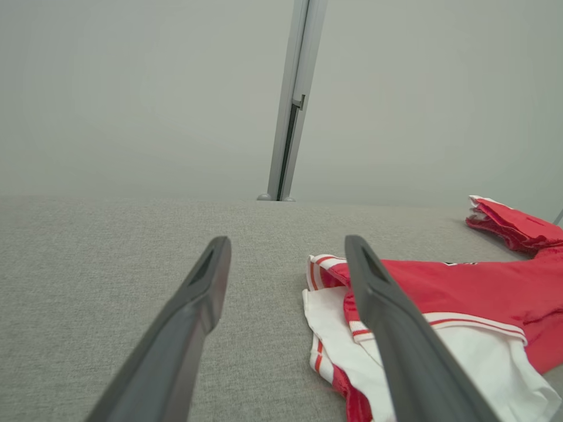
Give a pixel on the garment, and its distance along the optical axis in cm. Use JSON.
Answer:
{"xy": [476, 293], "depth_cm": 28.3}

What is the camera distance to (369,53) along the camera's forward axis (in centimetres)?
66.1

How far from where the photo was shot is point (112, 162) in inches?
26.84

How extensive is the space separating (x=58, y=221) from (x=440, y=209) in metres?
0.603

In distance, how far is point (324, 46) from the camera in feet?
2.104

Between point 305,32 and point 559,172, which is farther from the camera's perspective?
point 559,172

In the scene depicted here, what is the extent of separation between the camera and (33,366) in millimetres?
178

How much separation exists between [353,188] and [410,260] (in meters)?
0.501

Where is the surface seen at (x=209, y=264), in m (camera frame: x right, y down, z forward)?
(-0.022, 0.016, 0.089)

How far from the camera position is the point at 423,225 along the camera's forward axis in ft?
1.485

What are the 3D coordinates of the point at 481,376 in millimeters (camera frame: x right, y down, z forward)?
(154, 128, 205)

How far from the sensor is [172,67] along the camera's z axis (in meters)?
0.616

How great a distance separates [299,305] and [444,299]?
143 mm

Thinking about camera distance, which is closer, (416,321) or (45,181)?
(416,321)

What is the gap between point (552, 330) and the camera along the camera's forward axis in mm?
261

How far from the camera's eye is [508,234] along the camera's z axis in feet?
1.355

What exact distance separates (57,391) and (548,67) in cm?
115.5

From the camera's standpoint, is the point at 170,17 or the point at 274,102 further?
the point at 274,102
